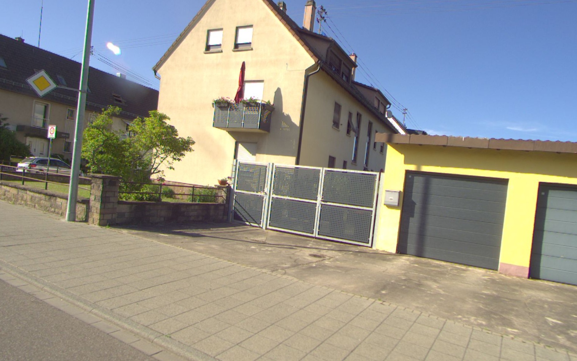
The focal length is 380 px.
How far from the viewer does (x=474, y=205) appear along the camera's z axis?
356 inches

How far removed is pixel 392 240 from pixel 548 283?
11.4 feet

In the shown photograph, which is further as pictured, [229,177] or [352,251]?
[229,177]

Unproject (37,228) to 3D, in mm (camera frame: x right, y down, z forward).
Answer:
(-4975, 920, 7467)

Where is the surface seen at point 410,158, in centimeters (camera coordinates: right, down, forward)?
(315, -54, 967)

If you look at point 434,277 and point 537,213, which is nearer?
point 434,277

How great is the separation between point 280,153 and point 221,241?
8.63 metres

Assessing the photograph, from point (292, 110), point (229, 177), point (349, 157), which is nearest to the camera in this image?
point (229, 177)

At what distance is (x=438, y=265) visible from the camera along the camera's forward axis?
8.79 meters

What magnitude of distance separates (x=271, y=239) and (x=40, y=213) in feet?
18.8

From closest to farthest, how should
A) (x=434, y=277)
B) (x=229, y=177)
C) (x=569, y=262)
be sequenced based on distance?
(x=434, y=277), (x=569, y=262), (x=229, y=177)

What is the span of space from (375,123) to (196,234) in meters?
20.1

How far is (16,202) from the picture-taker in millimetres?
10463

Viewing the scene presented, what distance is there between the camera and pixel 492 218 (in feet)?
29.2

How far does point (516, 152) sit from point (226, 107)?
38.5 feet

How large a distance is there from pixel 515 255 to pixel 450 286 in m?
2.88

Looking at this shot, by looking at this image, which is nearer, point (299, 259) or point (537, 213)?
point (299, 259)

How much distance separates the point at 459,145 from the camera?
874 centimetres

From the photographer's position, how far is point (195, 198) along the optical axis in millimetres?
12064

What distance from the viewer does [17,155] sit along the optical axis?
2807 centimetres

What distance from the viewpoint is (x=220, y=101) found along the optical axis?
16.8 m

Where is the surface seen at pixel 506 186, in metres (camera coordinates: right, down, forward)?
(5.13, 0.13, 8.81)

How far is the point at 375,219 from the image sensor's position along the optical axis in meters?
10.9
